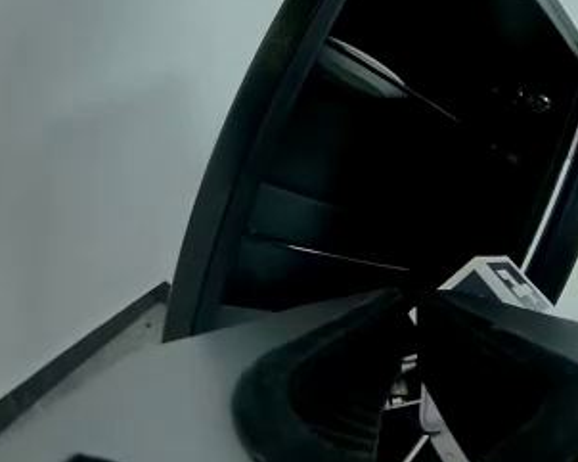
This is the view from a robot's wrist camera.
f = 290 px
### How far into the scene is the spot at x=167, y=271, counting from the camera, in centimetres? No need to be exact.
Looks like 96 centimetres.

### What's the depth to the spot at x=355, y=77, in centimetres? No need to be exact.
Depth: 33 centimetres.

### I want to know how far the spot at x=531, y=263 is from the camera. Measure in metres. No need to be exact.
Its depth is about 0.29 metres.

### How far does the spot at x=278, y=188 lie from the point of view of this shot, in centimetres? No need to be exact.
That's 51 centimetres.

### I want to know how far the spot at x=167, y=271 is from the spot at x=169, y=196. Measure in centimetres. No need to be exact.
Estimated: 26 centimetres.

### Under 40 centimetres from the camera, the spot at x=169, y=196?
Nope

